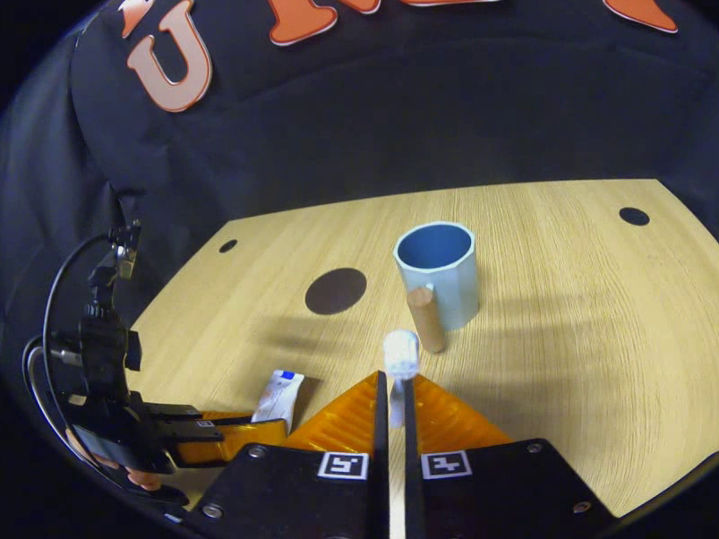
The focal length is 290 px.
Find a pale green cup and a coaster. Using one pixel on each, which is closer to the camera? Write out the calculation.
Pale green cup: pixel (440, 276), depth ≈ 23.1 cm
Coaster: pixel (335, 292), depth ≈ 39.2 cm
Comparison: 23.1 < 39.2
Closer to the camera: pale green cup
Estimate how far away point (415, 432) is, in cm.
9.0
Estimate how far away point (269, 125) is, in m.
0.48
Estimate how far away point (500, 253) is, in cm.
36.1
